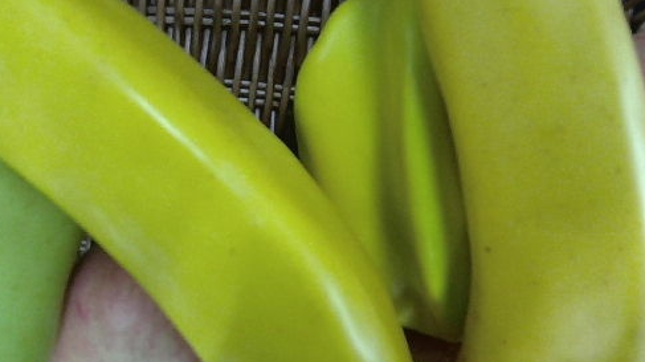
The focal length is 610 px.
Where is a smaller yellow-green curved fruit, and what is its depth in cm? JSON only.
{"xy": [376, 145], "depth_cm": 16.0}
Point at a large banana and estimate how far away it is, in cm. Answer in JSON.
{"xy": [523, 19], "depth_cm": 12.0}
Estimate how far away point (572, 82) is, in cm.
11.9
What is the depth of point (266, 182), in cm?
11.5
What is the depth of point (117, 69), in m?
0.11
